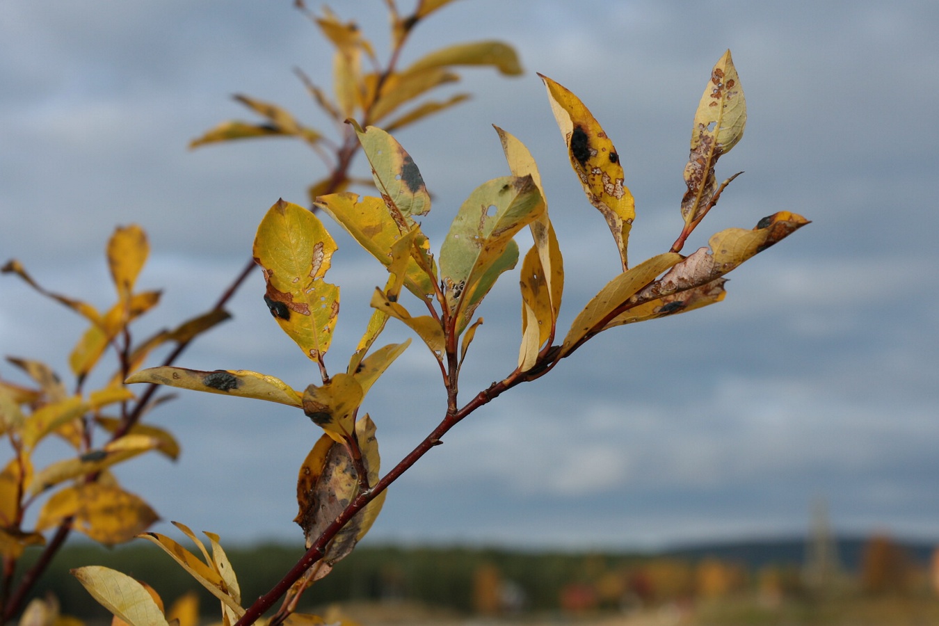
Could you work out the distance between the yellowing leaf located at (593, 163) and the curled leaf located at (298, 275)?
83 mm
